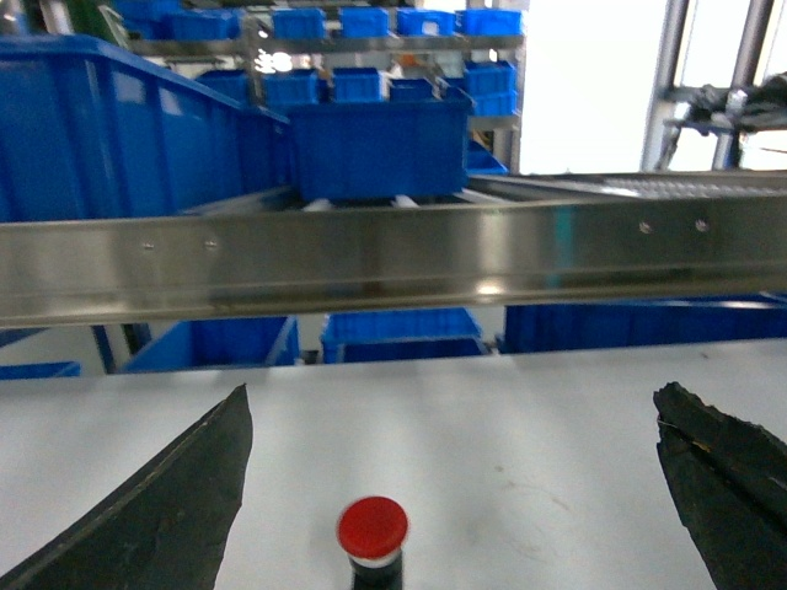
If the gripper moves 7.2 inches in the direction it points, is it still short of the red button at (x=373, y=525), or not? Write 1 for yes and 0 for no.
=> 0
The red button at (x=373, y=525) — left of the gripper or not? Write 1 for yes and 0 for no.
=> 1
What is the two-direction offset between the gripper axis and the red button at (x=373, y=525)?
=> 1.0 inches to the left, 6.4 inches down
